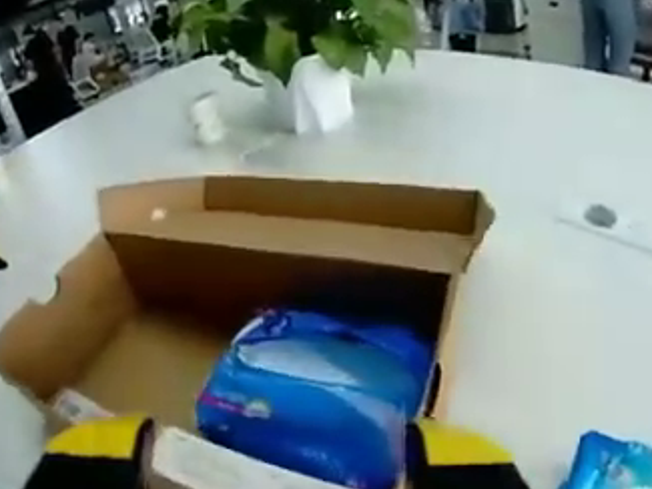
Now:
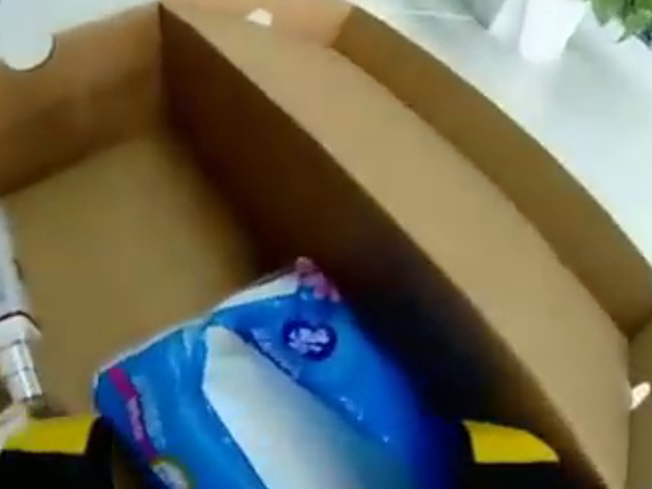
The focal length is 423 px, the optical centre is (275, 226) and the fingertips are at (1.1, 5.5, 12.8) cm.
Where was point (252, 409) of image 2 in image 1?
[277, 354]
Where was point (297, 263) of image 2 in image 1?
[256, 312]
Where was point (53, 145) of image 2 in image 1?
[81, 345]
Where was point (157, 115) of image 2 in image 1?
[135, 302]
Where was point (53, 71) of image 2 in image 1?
[64, 297]
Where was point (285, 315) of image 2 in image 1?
[263, 325]
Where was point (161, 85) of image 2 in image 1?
[128, 283]
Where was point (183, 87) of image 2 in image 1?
[143, 278]
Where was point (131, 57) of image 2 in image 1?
[106, 270]
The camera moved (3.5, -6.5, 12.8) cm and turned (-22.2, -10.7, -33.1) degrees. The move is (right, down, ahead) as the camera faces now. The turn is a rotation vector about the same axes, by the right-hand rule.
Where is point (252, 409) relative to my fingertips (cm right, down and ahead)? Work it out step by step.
Match in image 1: (277, 354)
Lens distortion: small
Without the rotation = (277, 354) rotated by (22.2, 10.7, 33.1) degrees = (329, 198)
Disparity in y = 198 − 409 = -211 px
Pixels from centre = 198 − 226 = -28 px
Depth = (focal length × move down − pixels from centre × move ahead) / disparity = (423 × (-6.5) − (-28) × 12.8) / (-211) = (-2749.5 − (-358.4)) / (-211) = -2391.1 / (-211) = 11.3 cm
Right of the camera ≈ -0.7 cm
Down from the camera ≈ 5.2 cm
From the fingertips = (right, down, depth) − fingertips = (-0.7, 5.2, 11.3) − (1.1, 5.5, 12.8) = (-1.8, -0.3, -1.5) cm
Between the fingers? yes
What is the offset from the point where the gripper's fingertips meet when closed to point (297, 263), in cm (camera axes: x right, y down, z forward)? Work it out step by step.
Match in image 1: (256, 312)
Lens distortion: small
Without the rotation = (256, 312) rotated by (22.2, 10.7, 33.1) degrees = (335, 153)
Disparity in y = 153 − 263 = -110 px
Pixels from centre = 153 − 226 = -73 px
Depth = (focal length × move down − pixels from centre × move ahead) / disparity = (423 × (-6.5) − (-73) × 12.8) / (-110) = (-2749.5 − (-934.4)) / (-110) = -1815.1 / (-110) = 16.5 cm
Right of the camera = (x − centre x) × depth / focal length = (297 − 275) × 16.5 / 423 = 0.9 cm
Down from the camera = (y − centre y) × depth / focal length = (263 − 226) × 16.5 / 423 = 1.4 cm
From the fingertips = (right, down, depth) − fingertips = (0.9, 1.4, 16.5) − (1.1, 5.5, 12.8) = (-0.2, -4.1, 3.7) cm
Between the fingers? no
